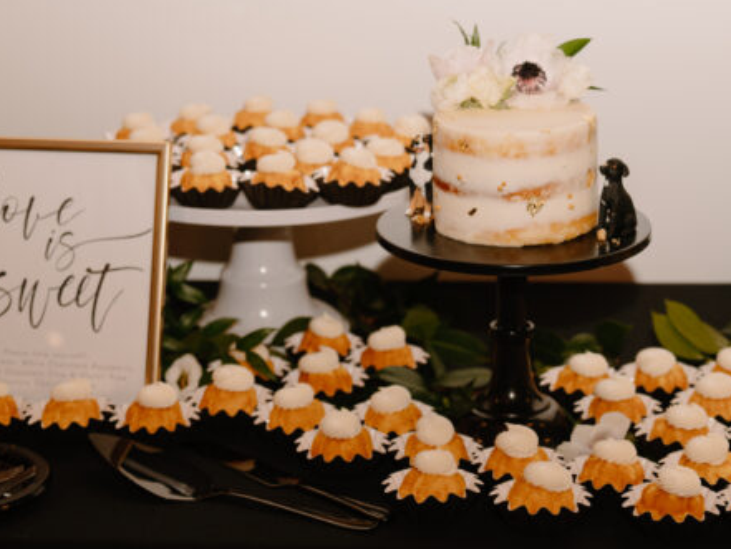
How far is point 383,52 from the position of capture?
1.80m

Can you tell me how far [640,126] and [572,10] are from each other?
0.20 metres

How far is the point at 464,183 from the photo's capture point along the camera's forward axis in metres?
1.17

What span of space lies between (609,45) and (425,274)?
438 millimetres

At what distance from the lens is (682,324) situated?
146 cm

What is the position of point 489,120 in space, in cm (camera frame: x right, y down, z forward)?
(12, -15, 117)

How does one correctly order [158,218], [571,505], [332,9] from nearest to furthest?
[571,505]
[158,218]
[332,9]

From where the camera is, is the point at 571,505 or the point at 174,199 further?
the point at 174,199

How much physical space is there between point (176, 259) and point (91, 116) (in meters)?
0.26

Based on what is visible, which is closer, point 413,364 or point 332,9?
point 413,364

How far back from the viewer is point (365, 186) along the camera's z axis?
4.71 feet

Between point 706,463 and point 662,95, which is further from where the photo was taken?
point 662,95

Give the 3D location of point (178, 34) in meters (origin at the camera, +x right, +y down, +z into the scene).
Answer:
(-0.28, -0.36, 1.81)

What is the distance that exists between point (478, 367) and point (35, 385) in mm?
475

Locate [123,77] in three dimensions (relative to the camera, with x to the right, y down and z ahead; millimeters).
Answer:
(-364, -297, 1845)

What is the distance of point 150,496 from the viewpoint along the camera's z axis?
1135 mm

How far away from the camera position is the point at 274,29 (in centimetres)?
180

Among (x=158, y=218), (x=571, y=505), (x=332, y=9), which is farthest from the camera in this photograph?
(x=332, y=9)

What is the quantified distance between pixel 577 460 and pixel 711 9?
2.72ft

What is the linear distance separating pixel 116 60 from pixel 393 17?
421mm

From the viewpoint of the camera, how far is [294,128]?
1.57 meters

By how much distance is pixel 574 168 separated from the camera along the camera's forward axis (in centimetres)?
117

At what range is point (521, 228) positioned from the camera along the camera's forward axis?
117cm
